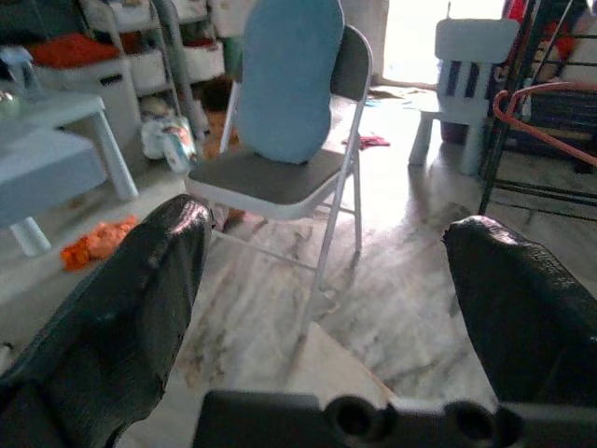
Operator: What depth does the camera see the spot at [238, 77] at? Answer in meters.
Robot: about 1.006 meters
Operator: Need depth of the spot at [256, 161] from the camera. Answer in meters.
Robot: about 0.965 meters
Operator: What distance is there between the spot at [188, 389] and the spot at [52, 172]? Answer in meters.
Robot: about 0.700 meters
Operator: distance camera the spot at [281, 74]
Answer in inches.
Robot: about 35.9 inches
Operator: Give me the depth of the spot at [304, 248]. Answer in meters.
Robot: about 1.260 meters
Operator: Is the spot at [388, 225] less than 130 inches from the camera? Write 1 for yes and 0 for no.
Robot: 1
